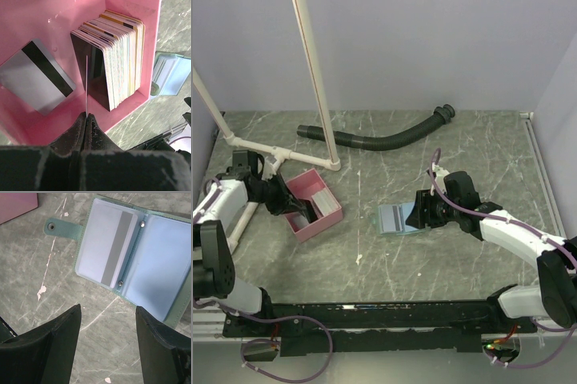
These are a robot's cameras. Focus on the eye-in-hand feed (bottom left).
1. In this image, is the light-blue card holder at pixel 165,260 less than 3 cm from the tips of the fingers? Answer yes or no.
No.
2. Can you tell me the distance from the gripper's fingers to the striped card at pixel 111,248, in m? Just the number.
0.081
